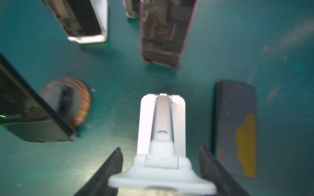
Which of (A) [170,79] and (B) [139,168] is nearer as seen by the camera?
(B) [139,168]

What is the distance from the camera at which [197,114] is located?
204mm

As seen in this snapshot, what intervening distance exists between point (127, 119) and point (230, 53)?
0.248 meters

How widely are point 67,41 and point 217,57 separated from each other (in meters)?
0.327

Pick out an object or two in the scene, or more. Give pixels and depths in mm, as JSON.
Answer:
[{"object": "white phone stand", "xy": [161, 118], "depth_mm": 118}]

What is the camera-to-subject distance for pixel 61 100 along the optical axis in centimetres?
18.7

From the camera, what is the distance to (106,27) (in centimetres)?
24.3

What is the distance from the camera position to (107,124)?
197 millimetres

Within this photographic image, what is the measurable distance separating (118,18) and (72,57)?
131 millimetres

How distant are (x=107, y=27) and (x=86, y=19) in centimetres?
4.8

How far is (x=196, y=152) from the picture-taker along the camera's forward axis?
0.188 metres

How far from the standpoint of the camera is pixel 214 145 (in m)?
0.189

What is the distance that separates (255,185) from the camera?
177 millimetres

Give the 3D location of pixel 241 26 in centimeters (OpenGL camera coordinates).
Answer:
(19.5, 13.9, -25.6)

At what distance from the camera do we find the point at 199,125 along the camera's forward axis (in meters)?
0.200

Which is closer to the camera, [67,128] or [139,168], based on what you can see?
[139,168]

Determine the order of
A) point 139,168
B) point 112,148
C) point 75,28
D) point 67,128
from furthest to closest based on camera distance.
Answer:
1. point 75,28
2. point 112,148
3. point 67,128
4. point 139,168

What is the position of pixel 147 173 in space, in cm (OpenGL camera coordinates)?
(-0.7, -5.2, -7.4)
